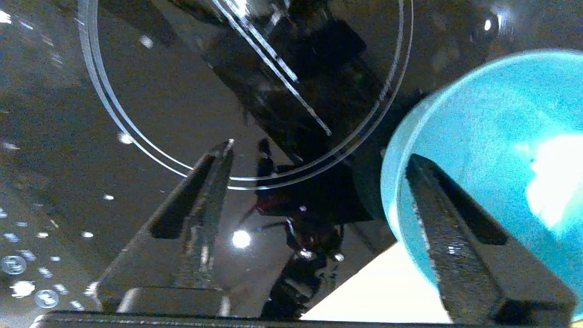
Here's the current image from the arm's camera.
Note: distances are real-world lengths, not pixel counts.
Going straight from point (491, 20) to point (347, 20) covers 8 cm.
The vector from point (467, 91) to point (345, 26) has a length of 8 cm.
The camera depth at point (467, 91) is 16 cm.
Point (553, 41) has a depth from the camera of 17 cm.
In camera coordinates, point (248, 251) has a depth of 18 cm.
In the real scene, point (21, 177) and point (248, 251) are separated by 14 cm, point to point.
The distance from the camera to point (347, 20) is 16 cm.
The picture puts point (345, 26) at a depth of 16 cm.
